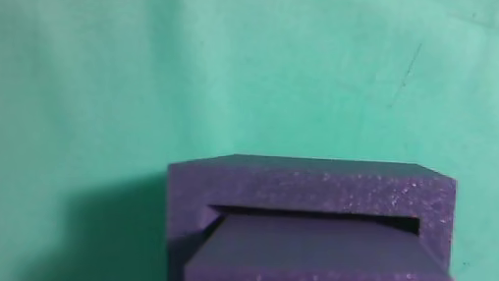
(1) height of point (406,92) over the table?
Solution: About 0.0 centimeters
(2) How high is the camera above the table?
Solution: About 21.8 centimeters
